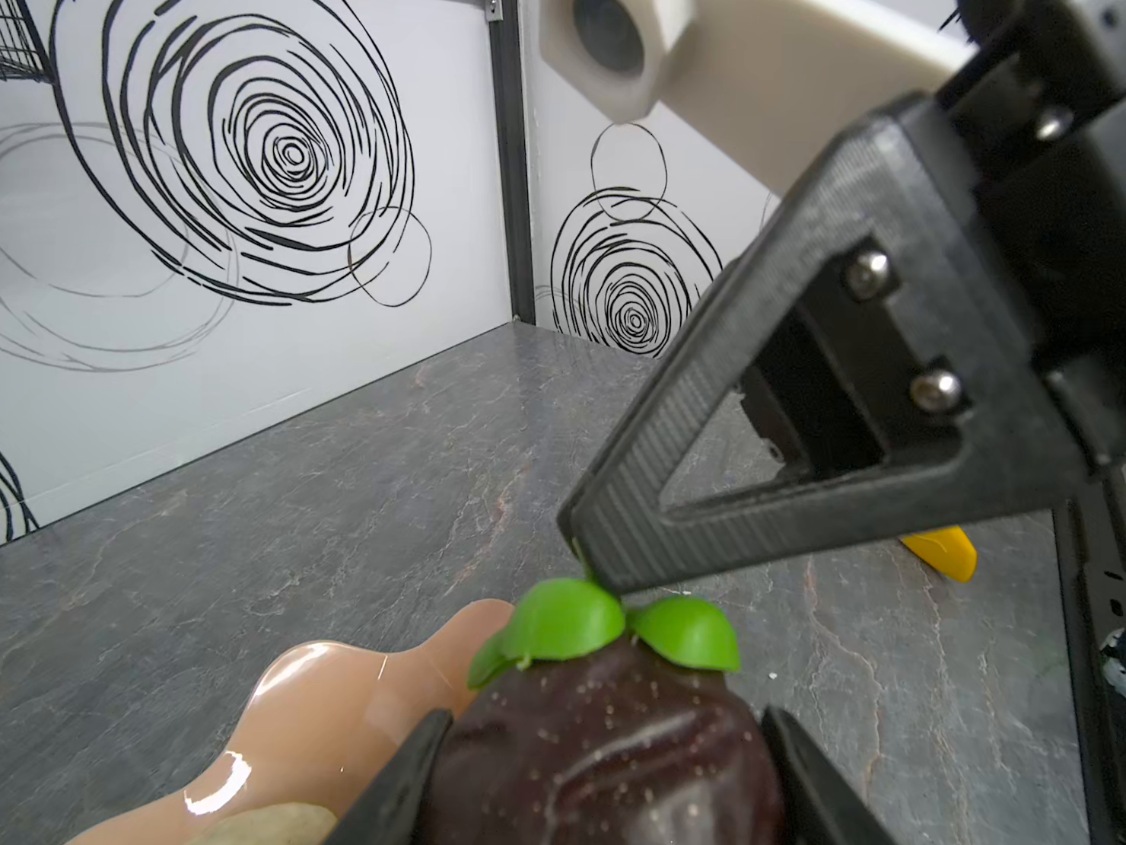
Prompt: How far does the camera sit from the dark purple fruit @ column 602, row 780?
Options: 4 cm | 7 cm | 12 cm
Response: 7 cm

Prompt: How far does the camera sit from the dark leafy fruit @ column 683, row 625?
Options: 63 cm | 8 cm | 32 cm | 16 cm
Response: 8 cm

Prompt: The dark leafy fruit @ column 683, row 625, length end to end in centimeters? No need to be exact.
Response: 2 cm

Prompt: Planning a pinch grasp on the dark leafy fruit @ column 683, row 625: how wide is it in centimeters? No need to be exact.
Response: 1 cm

